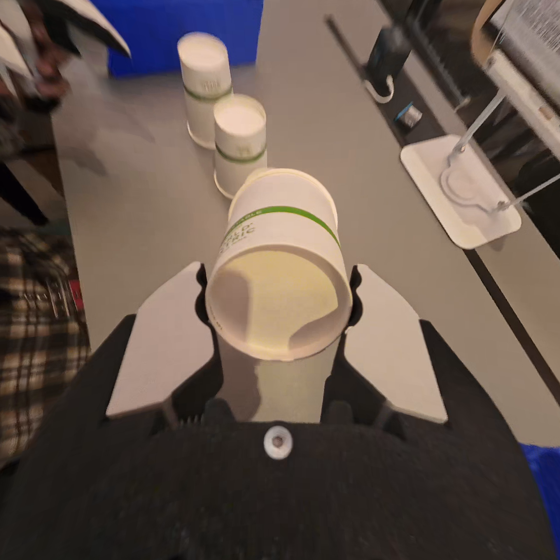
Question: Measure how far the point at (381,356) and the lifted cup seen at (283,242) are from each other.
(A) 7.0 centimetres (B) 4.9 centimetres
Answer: B

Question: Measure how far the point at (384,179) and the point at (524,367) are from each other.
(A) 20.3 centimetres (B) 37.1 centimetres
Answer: B

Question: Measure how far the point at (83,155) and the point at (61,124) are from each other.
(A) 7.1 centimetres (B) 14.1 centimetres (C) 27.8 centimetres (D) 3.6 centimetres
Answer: A

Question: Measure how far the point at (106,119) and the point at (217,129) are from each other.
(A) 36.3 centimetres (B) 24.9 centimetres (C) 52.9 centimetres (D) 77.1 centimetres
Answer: B

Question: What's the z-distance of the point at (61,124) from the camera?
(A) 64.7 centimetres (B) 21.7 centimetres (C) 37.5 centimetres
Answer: C

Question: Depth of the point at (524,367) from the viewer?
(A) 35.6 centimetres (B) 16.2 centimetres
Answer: A

